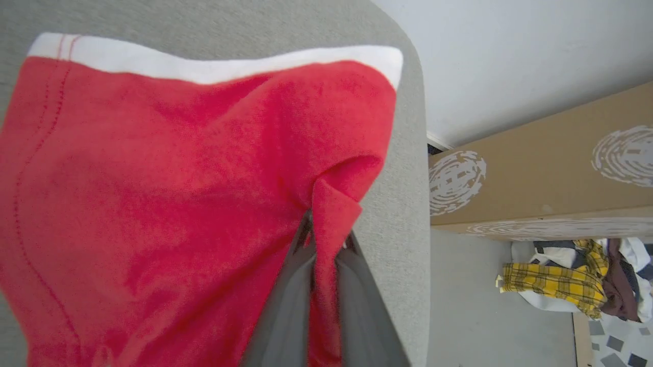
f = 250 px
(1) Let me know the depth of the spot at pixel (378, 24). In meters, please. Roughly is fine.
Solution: 0.32 m.
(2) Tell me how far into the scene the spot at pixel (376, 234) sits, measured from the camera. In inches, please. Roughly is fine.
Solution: 9 in.
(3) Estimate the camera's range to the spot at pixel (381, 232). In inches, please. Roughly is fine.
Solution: 9 in.
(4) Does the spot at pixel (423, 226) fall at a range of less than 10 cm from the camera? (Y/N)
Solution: N.
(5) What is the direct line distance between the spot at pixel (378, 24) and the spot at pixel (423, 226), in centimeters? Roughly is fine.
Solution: 25 cm.
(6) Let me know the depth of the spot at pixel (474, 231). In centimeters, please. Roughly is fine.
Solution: 78 cm.
